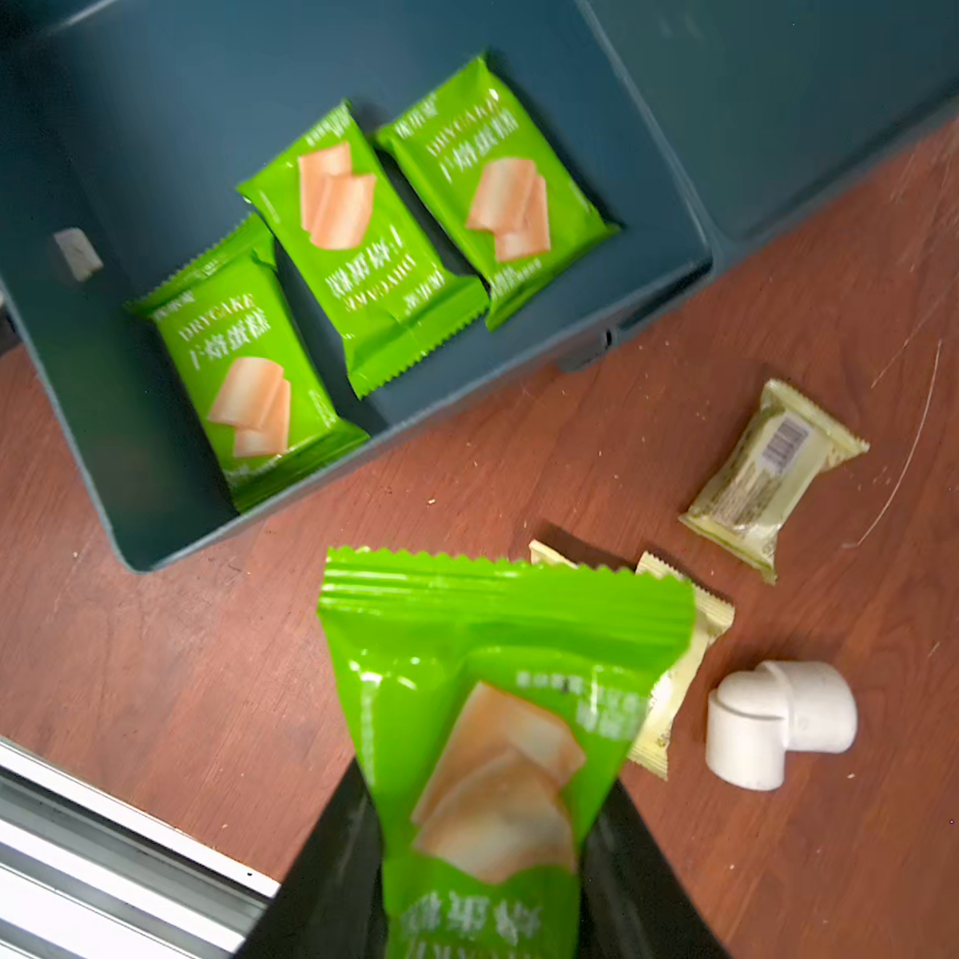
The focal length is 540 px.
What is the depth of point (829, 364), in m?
0.284
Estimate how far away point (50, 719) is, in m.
0.259
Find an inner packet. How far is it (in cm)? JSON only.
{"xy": [397, 304], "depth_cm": 18.1}
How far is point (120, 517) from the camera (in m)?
0.140
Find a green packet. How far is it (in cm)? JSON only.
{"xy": [467, 145], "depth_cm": 18.1}
